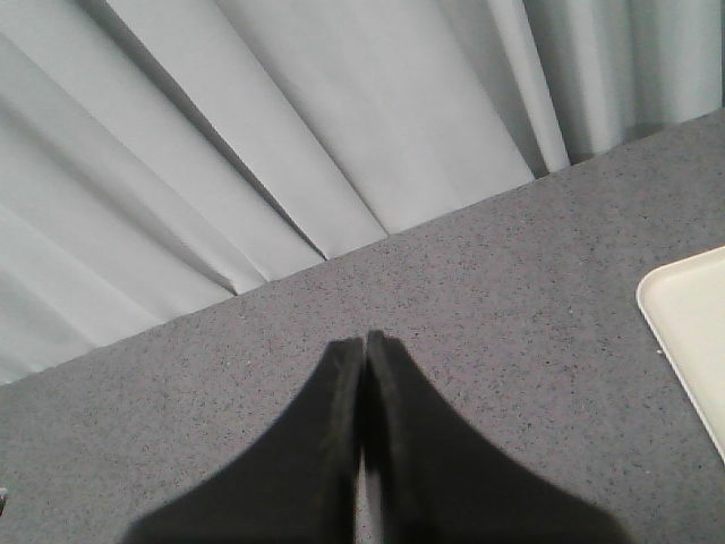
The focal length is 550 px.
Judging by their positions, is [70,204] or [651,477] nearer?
[651,477]

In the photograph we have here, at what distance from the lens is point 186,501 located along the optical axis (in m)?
0.06

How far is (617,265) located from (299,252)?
370 mm

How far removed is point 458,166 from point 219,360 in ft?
1.24

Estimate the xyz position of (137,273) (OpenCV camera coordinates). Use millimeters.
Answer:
(-288, 34, 711)

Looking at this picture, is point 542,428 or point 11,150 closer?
point 542,428

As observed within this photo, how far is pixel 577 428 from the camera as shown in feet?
1.52

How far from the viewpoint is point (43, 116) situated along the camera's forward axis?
1.881ft

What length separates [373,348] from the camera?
11.1 centimetres

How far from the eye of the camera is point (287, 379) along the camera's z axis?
2.072ft

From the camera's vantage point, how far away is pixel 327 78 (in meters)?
0.57

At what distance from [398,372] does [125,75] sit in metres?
0.52

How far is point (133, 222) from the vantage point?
2.172 ft

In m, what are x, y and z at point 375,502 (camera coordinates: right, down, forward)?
(0.002, 0.042, 0.093)

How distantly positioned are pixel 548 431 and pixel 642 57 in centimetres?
41.5

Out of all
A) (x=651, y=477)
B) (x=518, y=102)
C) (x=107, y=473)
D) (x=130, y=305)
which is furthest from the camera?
(x=130, y=305)

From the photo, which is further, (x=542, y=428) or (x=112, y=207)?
(x=112, y=207)

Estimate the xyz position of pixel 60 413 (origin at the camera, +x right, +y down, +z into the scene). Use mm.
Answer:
(-410, 225, 759)

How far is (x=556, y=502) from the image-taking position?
2.41 inches

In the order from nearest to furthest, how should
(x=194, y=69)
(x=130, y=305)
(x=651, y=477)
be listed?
(x=651, y=477) < (x=194, y=69) < (x=130, y=305)

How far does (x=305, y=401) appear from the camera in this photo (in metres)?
0.09

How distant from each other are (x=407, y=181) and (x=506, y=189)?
4.83 inches

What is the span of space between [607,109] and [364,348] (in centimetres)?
60.5
